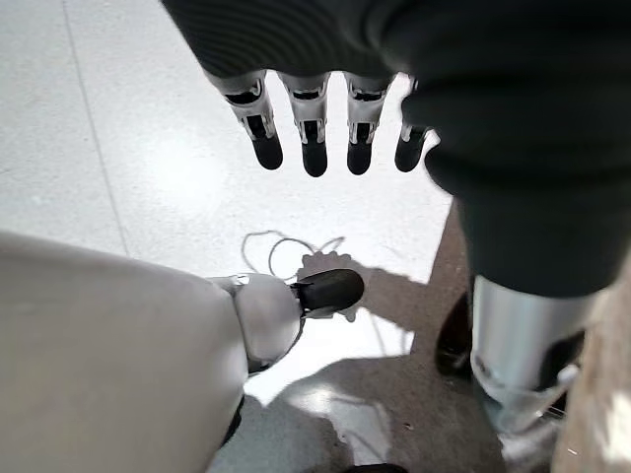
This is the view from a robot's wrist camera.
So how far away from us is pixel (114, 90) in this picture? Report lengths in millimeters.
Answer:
557 millimeters
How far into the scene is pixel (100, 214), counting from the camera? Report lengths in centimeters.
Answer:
51.1 centimeters
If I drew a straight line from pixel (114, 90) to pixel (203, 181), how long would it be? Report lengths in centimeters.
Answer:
24.1 centimeters
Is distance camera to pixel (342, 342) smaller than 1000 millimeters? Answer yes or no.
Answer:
yes
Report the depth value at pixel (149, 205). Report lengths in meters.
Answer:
0.520 meters
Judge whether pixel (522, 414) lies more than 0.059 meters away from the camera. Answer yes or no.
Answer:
yes
